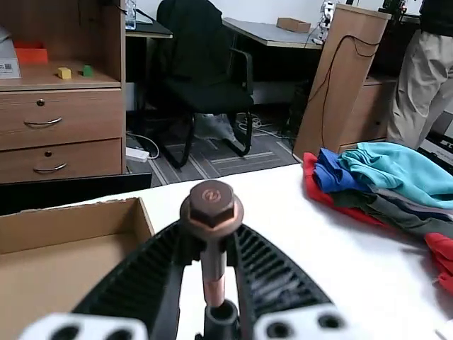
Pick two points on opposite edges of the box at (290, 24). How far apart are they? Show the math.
Actual span ≈ 25.6 cm
Opposite edges: (278, 21), (309, 29)
Span in the image = √((309 − 278)² + (29 − 21)²) = 32 px
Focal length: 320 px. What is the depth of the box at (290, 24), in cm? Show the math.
Depth = focal length × actual span / span in the image = 320 × 25.6 / 32 = 256.0 cm
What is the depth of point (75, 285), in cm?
34.3
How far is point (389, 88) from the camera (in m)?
1.788
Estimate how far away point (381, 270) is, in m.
0.419
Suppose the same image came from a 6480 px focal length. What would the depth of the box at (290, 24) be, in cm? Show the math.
Depth = focal length × actual span / span in the image = 6480 × 25.6 / 32 = 5184.0 cm
